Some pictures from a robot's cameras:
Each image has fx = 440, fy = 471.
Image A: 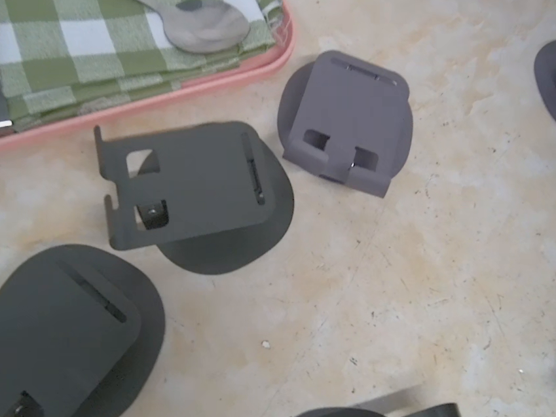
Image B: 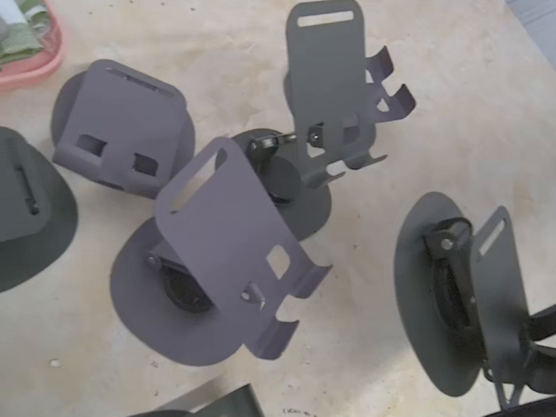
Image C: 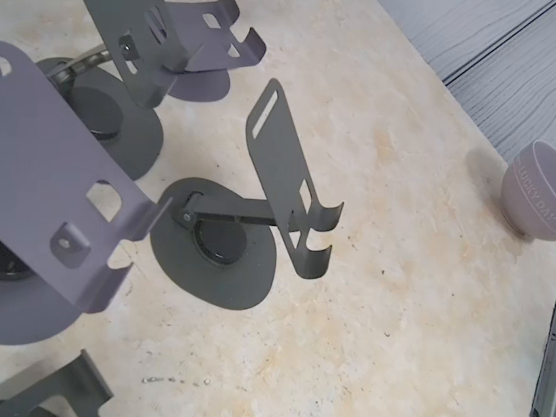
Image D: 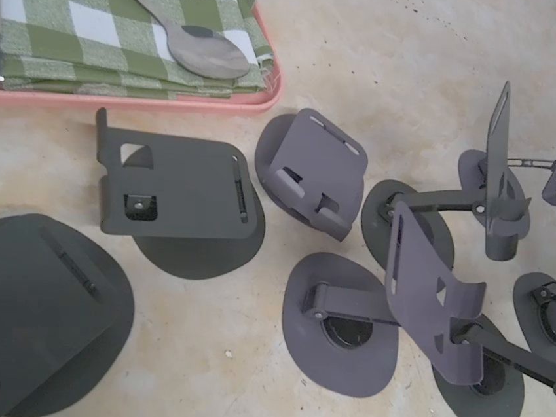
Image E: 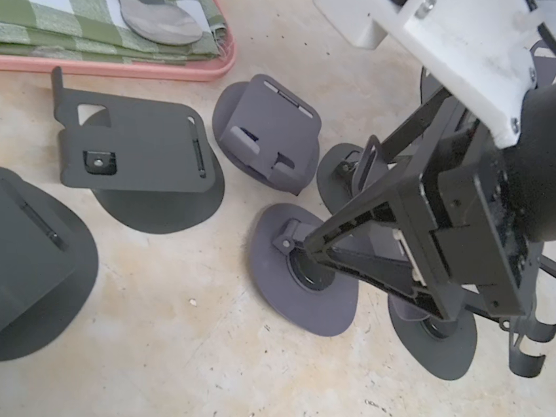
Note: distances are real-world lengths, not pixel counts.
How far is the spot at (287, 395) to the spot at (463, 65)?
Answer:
17.0 cm
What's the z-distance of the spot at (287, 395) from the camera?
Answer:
23.2 cm
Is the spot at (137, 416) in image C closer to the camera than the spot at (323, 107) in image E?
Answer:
yes
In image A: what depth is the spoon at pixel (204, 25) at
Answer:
25.9 cm
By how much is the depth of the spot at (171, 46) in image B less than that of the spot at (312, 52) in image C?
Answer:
14.5 cm
